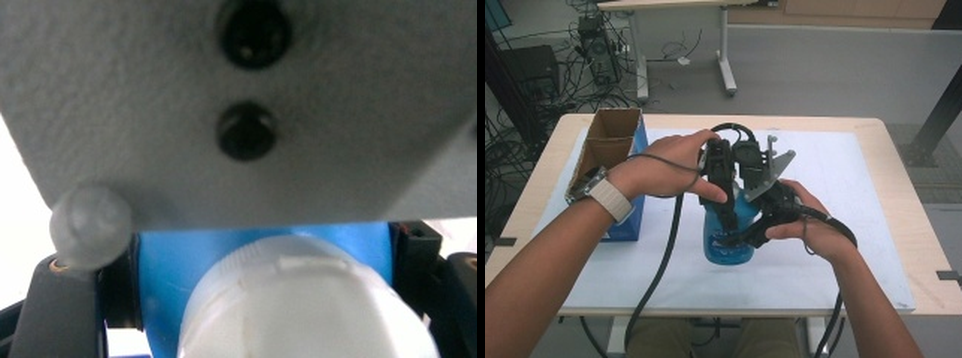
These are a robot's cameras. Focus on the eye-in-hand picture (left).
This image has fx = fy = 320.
Distance of the spot at pixel 286,214 from camera < 12 centimeters?

yes

Let me know the depth of the spot at pixel 407,54. Use cm. Tell me briefly.

The depth is 3.7 centimeters.

Distance of the spot at pixel 185,281 relative to the spot at pixel 188,206 in cm? Tell me briefly.

Looks like 2.9 centimeters.

Of the spot at pixel 185,281 and the spot at pixel 188,206, which has the smaller depth? Tell me briefly.

It's the spot at pixel 188,206.

